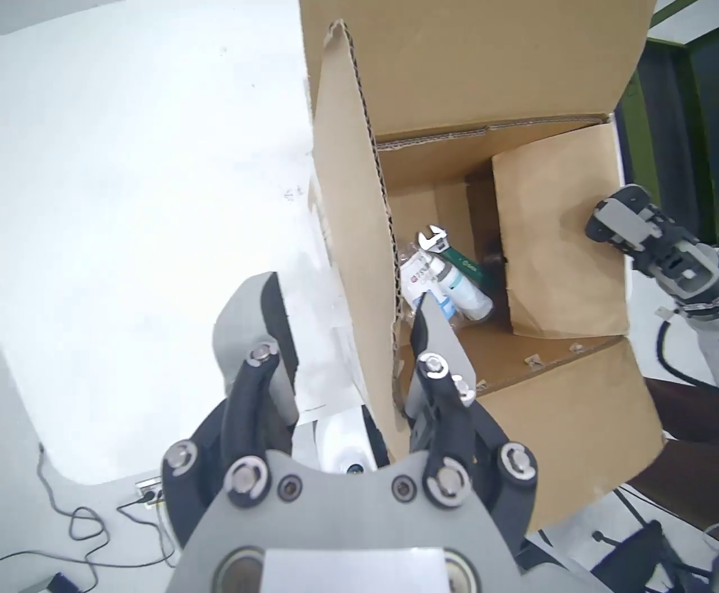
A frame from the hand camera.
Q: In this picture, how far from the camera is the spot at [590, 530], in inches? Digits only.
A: 52.6
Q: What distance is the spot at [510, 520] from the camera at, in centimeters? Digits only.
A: 6.1
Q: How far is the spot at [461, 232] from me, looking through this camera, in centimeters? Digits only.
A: 36.9
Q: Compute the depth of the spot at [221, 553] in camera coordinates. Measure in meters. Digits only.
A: 0.050
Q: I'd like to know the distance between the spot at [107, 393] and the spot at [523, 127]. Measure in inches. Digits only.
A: 21.5
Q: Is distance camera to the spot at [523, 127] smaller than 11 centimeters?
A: No
